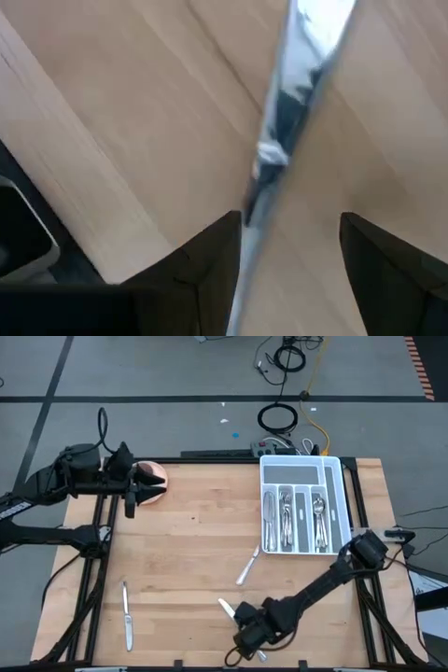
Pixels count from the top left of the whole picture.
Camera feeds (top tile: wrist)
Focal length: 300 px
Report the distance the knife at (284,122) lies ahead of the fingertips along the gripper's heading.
Roughly 1.1 centimeters

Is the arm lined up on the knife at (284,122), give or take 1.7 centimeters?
No

